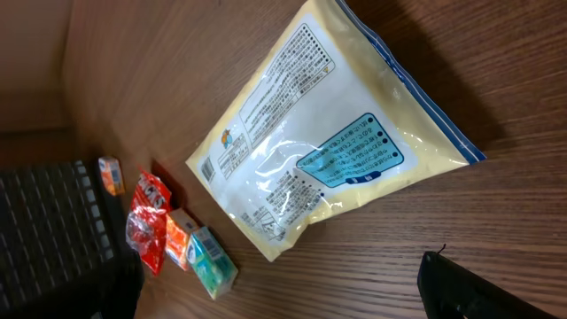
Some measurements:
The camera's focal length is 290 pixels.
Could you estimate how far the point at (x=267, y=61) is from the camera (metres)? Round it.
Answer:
0.19 metres
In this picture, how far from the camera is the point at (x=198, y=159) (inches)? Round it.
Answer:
11 inches
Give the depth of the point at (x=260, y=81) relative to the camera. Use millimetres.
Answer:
201 millimetres
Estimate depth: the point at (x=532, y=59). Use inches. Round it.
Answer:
5 inches
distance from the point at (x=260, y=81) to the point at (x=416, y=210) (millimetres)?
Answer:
132 millimetres
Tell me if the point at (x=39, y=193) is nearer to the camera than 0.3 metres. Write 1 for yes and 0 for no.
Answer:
0
